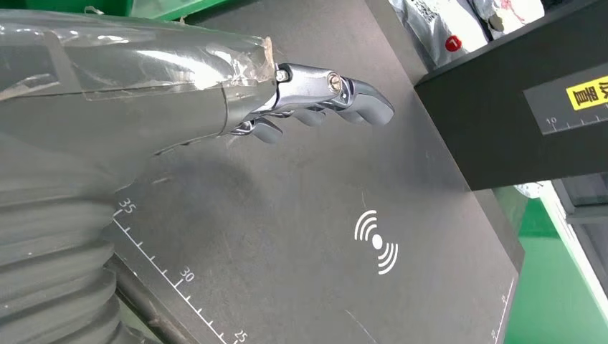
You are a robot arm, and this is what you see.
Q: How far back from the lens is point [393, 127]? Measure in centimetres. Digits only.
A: 28.8
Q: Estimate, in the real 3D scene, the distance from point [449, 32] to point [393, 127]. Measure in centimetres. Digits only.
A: 16.7
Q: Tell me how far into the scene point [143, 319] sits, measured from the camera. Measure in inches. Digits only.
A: 5.8
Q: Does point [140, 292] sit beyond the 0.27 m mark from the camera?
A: No.
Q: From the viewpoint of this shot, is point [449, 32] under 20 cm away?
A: No.
